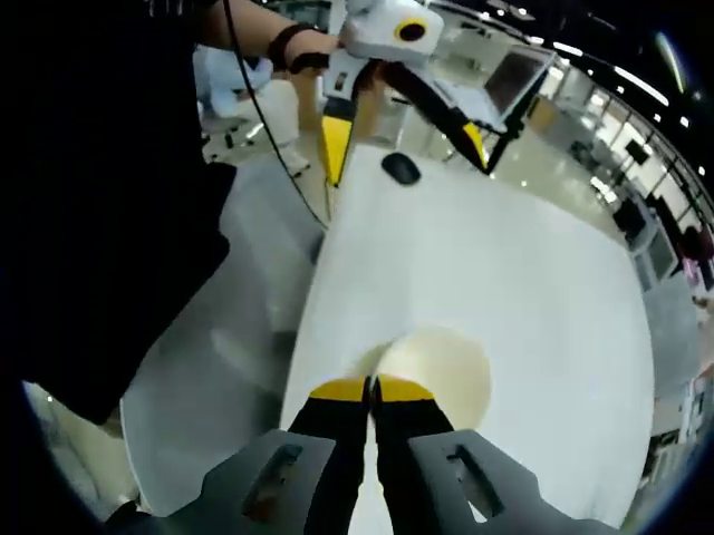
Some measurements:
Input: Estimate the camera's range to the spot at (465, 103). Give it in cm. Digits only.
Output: 44.2
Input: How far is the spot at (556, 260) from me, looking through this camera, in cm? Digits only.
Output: 42.3
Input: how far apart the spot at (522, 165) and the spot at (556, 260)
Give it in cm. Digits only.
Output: 280.0
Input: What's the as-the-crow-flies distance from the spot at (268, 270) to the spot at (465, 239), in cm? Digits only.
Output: 33.1
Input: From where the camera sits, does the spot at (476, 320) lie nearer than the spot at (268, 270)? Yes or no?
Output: No
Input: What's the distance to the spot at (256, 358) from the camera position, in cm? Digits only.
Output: 24.1
